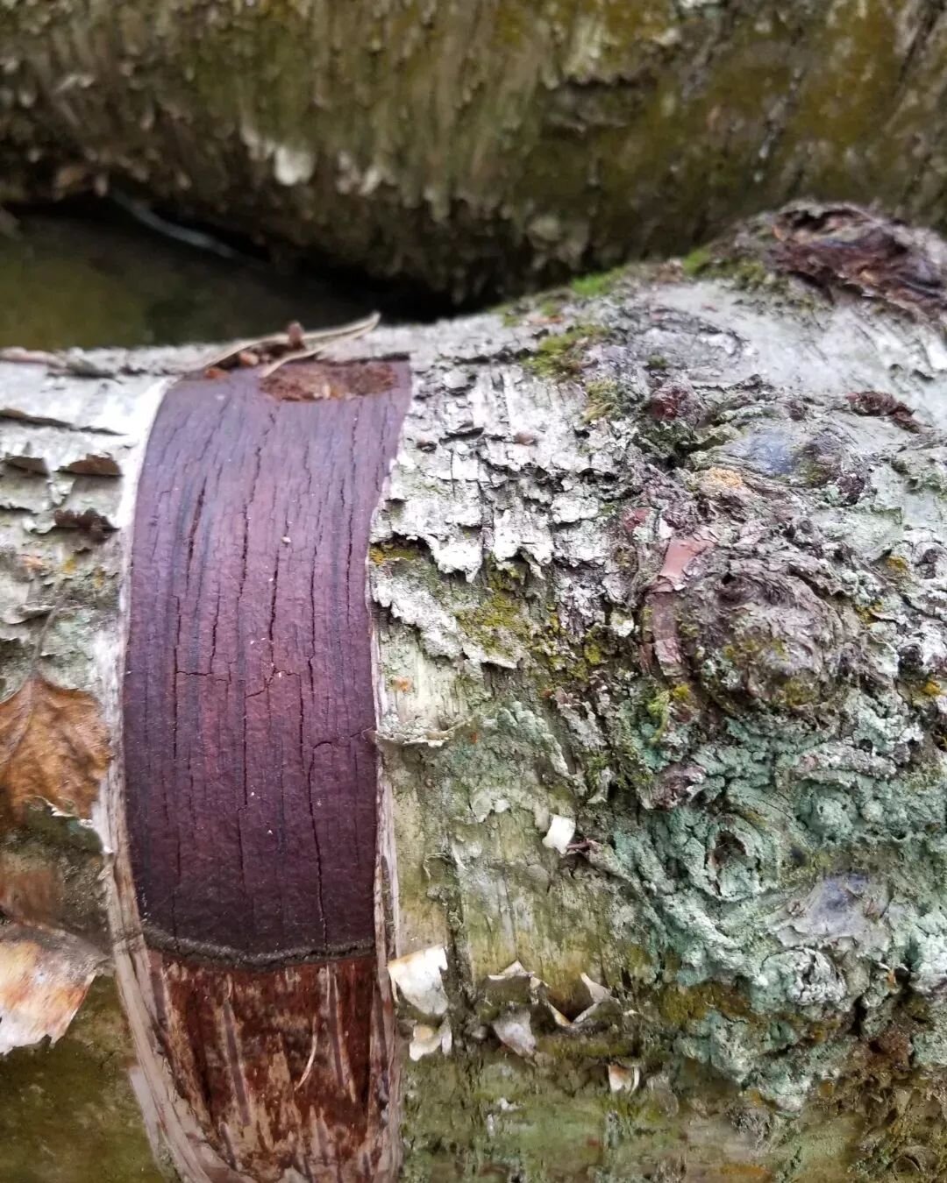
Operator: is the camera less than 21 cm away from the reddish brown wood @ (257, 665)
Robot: no
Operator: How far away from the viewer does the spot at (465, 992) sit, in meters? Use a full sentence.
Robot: The camera sees the spot at (465, 992) at a depth of 0.399 m.
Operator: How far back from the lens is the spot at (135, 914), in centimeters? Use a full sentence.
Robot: The spot at (135, 914) appears at a camera distance of 40.4 cm.
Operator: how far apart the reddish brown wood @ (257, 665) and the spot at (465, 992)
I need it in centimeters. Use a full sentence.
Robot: The reddish brown wood @ (257, 665) and the spot at (465, 992) sit about 11.5 cm from each other.
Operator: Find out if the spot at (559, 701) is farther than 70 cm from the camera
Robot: no
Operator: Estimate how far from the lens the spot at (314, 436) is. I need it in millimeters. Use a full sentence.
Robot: In this image, the depth of the spot at (314, 436) is roughly 446 mm.
